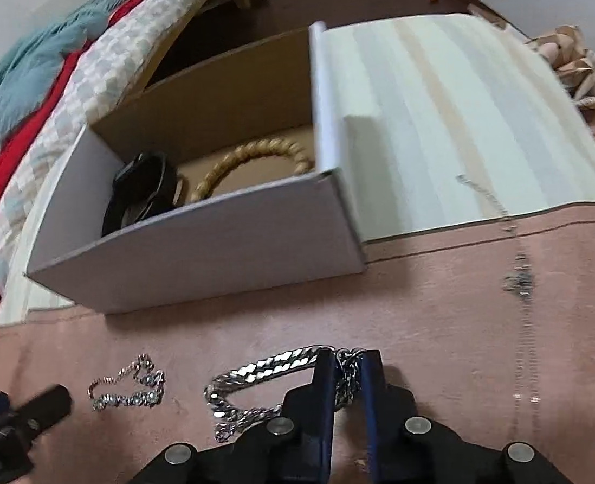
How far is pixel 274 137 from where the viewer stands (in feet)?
0.72

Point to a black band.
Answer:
(142, 194)

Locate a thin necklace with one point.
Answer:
(521, 281)

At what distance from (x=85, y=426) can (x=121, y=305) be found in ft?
0.29

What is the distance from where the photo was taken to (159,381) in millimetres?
161

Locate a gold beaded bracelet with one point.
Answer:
[252, 153]

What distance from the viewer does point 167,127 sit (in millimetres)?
214

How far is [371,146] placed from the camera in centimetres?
19.2

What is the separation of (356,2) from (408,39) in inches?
59.64

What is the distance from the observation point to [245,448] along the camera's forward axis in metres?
0.07

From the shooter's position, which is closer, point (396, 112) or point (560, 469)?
point (560, 469)

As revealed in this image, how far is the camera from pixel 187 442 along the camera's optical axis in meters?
0.14

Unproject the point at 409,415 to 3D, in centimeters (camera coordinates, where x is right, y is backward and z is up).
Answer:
(2.9, -7.8, -4.7)

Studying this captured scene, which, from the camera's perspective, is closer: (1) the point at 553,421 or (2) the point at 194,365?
(1) the point at 553,421

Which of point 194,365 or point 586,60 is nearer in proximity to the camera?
point 194,365

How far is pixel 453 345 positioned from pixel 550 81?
0.22 meters

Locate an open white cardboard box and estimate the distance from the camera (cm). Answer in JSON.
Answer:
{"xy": [199, 254], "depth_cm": 13.3}

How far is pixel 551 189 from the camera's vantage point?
139mm

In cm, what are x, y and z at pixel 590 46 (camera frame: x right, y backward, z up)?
(70.2, -48.8, 53.9)

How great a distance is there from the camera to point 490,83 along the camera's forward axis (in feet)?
0.62

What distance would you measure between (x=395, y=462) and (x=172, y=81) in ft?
0.72

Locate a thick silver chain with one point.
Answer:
(264, 373)
